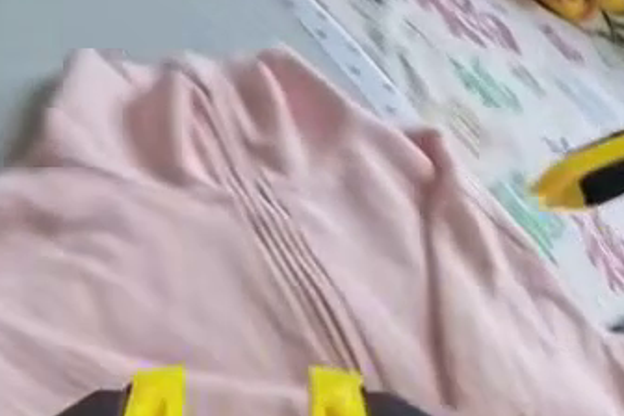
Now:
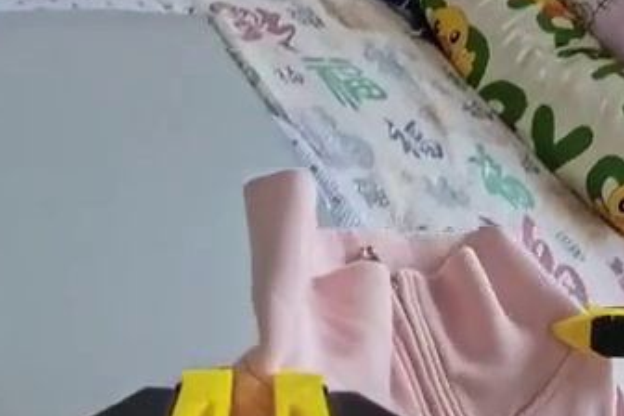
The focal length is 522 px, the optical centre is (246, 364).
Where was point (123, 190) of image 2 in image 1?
out of view
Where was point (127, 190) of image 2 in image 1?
out of view
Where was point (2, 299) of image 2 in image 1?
out of view
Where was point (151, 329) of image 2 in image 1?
[55, 24]
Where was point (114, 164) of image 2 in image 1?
out of view
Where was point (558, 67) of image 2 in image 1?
out of view
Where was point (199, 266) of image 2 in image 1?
out of view
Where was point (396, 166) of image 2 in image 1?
out of view
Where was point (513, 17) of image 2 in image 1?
out of view
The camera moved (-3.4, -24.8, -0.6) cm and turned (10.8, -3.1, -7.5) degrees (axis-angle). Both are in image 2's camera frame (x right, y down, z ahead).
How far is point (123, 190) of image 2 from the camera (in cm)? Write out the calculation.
Same point in image 1: out of view, so can't triangulate
Depth ≈ 62.6 cm
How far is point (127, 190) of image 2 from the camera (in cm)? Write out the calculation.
Same point in image 1: out of view, so can't triangulate
Depth ≈ 62.7 cm
